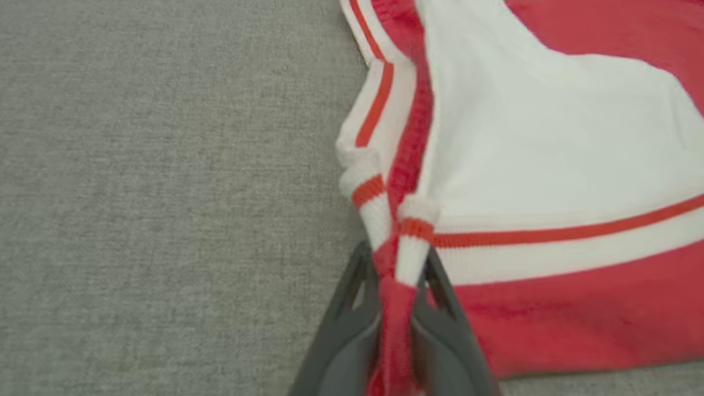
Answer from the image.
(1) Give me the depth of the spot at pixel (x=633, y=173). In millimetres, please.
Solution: 143
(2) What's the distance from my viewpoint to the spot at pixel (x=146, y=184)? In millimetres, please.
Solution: 142
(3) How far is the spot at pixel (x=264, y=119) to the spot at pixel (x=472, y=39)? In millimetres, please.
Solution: 81
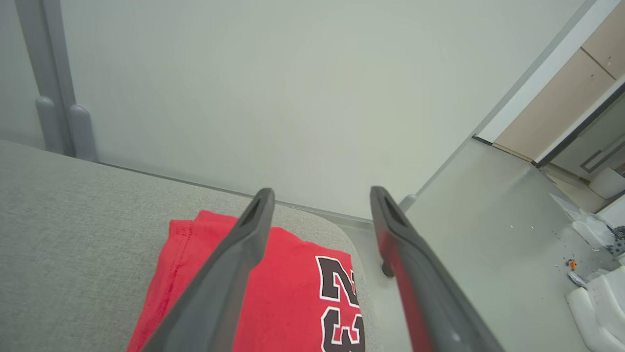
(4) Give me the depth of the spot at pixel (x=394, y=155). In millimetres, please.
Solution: 722
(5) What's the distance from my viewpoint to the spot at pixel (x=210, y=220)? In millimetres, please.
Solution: 221
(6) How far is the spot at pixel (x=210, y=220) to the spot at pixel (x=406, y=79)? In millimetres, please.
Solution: 543
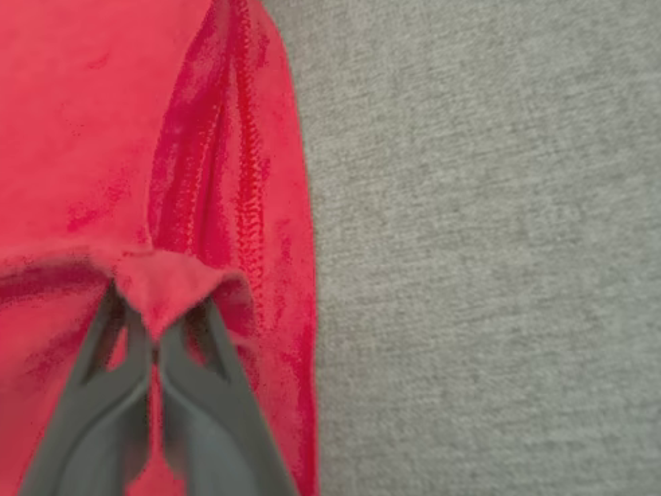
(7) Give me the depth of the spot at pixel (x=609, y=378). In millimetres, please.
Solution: 135
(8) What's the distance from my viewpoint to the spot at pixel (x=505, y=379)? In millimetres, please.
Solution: 138
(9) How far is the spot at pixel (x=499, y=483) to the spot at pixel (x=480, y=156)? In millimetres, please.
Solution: 68
